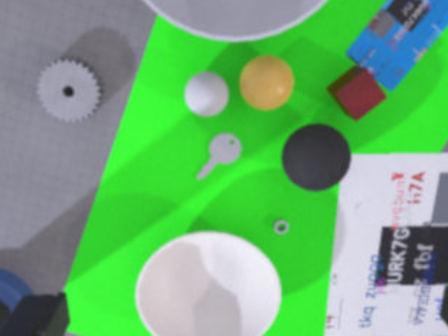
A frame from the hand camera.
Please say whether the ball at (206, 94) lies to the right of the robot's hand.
No.

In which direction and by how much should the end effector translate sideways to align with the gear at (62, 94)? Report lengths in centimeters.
13 cm to the left.

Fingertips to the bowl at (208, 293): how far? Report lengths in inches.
13 in.

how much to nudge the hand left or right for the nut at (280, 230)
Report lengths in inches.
2 in to the right.

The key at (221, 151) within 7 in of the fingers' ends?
No.

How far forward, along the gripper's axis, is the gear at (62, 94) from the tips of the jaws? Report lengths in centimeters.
26 cm.

